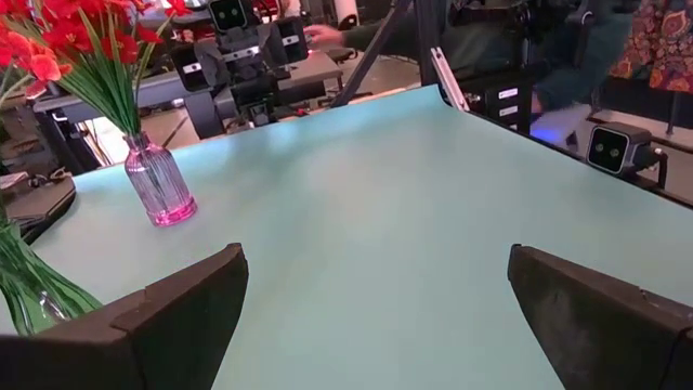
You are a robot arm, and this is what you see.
The spot at (404,371) lies at roughly 235 millimetres from the camera.
Between the spot at (443,312) and the spot at (211,47), the one that comes first in depth is the spot at (443,312).
Of the spot at (463,51) and the spot at (618,91), nearest the camera position is the spot at (463,51).
In the real scene, the spot at (618,91) and the spot at (443,312) are separated by 2933 millimetres, point to point.
